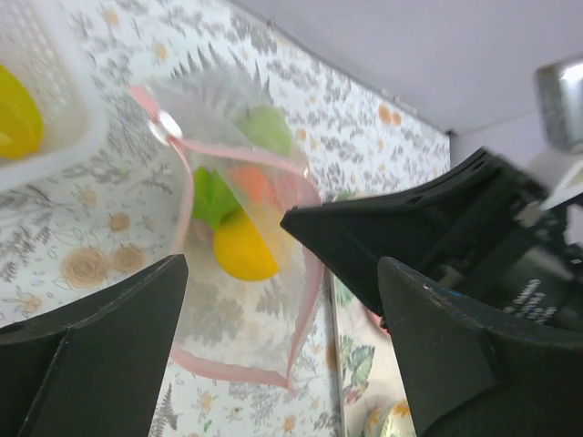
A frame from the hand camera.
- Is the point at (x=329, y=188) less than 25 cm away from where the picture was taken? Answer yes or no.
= no
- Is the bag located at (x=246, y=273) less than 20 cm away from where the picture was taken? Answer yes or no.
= no
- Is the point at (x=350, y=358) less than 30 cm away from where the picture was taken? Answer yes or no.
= no
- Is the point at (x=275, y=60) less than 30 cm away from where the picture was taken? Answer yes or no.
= no
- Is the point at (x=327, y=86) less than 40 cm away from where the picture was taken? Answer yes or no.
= no
